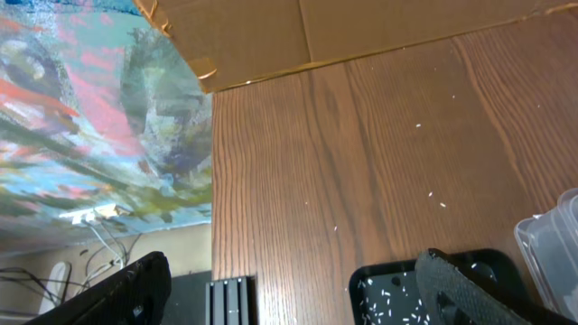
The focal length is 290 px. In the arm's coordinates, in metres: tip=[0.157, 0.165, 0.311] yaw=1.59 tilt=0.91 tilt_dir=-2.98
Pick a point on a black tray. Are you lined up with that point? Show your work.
Black tray: at (384, 293)
Where the gripper would land if lowered vertically: (332, 294)
Gap right in the picture: about 0.066 m
Gap up in the picture: about 0.001 m
Picture right, in the arm's axes = (cos(yaw), sin(yaw)) = (cos(1.59), sin(1.59)) = (-0.019, 1.000)
Picture up, in the arm's axes = (-sin(yaw), cos(yaw)) = (-1.000, -0.019)
Move = gap right * picture right + gap up * picture up = 0.066 * (-0.019, 1.000) + 0.001 * (-1.000, -0.019) = (-0.002, 0.066) m
New position = tip + move = (0.157, 0.165) + (-0.002, 0.066) = (0.155, 0.231) m
Length of the move = sqrt((-0.002)^2 + 0.066^2) = 0.066 m
Lined up (within 0.02 m)? 0.066 >= 0.02, so no
